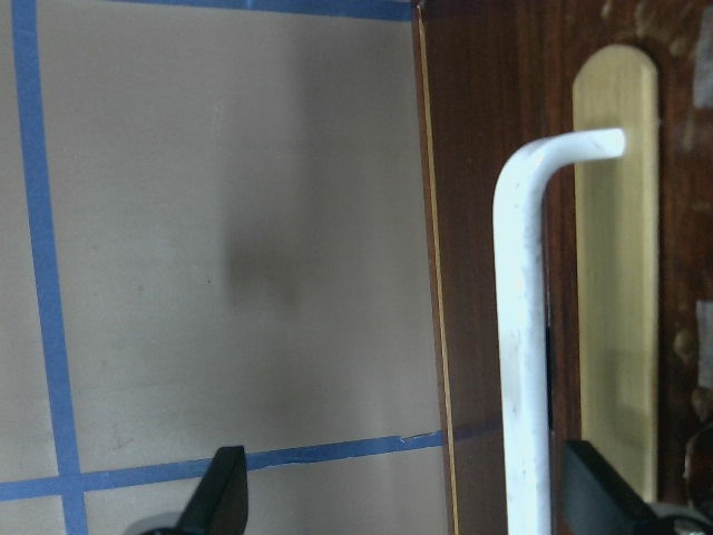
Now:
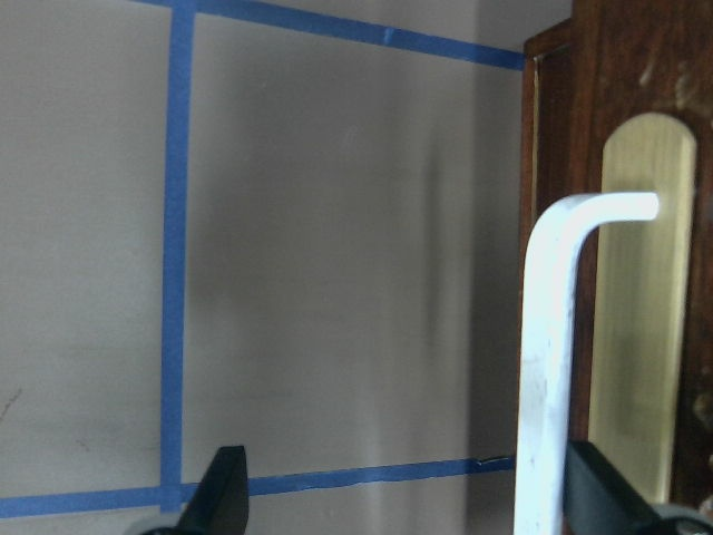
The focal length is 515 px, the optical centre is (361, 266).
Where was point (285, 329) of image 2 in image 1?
[172, 315]
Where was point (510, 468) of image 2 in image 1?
[441, 445]
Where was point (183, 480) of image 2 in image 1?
[82, 470]
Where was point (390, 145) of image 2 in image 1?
[266, 116]
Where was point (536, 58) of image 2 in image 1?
[419, 6]
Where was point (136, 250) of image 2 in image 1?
[4, 246]
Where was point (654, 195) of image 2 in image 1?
moved
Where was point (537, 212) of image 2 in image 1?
[435, 173]
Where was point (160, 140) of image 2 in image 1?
[15, 133]
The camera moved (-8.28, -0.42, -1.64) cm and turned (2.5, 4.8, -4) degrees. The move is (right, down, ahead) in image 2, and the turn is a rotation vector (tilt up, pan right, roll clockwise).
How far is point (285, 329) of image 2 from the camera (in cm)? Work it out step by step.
In image 1: (172, 315)
Lens distortion: small
With the camera's turn undone = (172, 315) rotated by (-2.5, -4.8, 4) degrees = (116, 325)
Disparity in x = 116 - 285 = -169 px
Pixels from centre = 116 - 361 = -245 px
Depth = (focal length * move right - pixels from centre * move ahead) / disparity = (515 * (-8.28) - (-245) * (-1.64)) / (-169) = (-4264.2 - 401.8) / (-169) = -4666 / (-169) = 27.6 cm
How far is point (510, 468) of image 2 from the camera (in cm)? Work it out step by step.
In image 1: (441, 445)
Lens distortion: small
With the camera's turn undone = (441, 445) rotated by (-2.5, -4.8, 4) degrees = (385, 473)
Disparity in x = 385 - 510 = -125 px
Pixels from centre = 385 - 361 = 24 px
Depth = (focal length * move right - pixels from centre * move ahead) / disparity = (515 * (-8.28) - 24 * (-1.64)) / (-125) = (-4264.2 - (-39.36)) / (-125) = -4224.84 / (-125) = 33.8 cm
